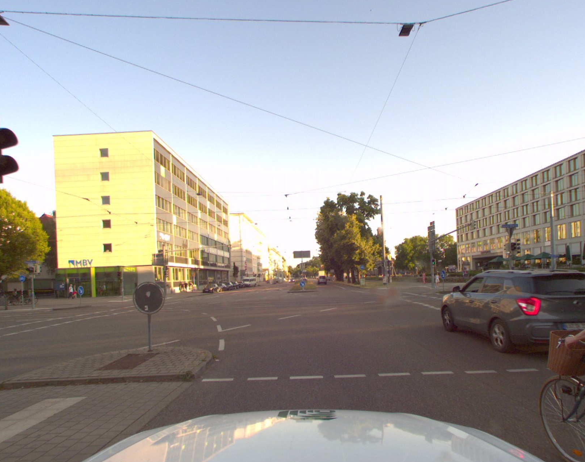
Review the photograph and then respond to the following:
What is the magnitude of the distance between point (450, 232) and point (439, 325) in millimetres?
26503

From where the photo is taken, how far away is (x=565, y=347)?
2352mm

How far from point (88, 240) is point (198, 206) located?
79.9 ft

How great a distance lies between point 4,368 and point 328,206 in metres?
59.6

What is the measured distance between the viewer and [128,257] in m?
49.7

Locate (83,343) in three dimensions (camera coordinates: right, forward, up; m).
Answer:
(-5.80, 9.68, -3.09)

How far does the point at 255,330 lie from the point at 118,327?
225 inches

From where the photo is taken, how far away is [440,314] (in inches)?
487

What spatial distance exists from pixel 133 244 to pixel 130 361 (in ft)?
155

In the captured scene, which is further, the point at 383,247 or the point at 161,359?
the point at 383,247

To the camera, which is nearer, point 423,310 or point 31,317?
point 423,310

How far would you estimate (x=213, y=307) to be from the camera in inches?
788

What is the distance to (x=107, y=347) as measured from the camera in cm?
871

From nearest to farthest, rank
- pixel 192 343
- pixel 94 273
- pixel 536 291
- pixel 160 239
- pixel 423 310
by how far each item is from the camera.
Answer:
pixel 536 291 → pixel 192 343 → pixel 423 310 → pixel 94 273 → pixel 160 239

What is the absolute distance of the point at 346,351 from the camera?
703cm

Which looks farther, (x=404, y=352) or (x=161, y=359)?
(x=404, y=352)

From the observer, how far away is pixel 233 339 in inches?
352

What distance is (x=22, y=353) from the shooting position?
8603 millimetres

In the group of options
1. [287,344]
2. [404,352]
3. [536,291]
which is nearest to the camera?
[536,291]

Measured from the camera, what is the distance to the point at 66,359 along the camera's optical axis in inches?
297

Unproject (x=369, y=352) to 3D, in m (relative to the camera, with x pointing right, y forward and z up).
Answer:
(1.59, 6.94, -2.46)

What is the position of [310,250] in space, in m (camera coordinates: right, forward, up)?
(2.33, 42.12, -2.40)

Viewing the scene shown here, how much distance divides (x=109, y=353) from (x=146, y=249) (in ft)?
149
